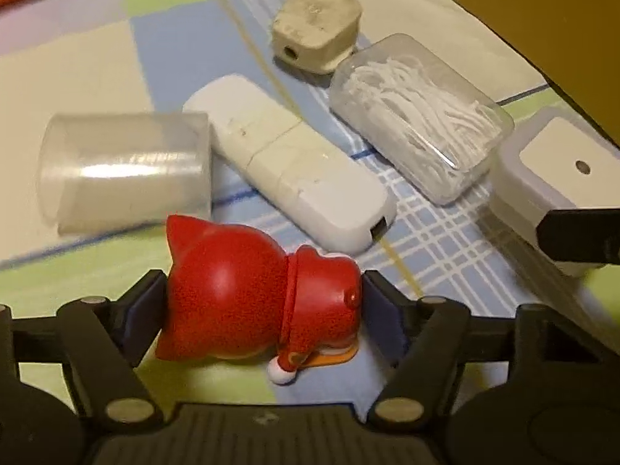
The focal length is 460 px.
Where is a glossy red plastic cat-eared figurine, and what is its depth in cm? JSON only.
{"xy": [239, 297], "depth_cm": 12.9}
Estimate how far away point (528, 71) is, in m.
0.277
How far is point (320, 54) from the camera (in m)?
0.235
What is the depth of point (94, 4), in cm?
32.3
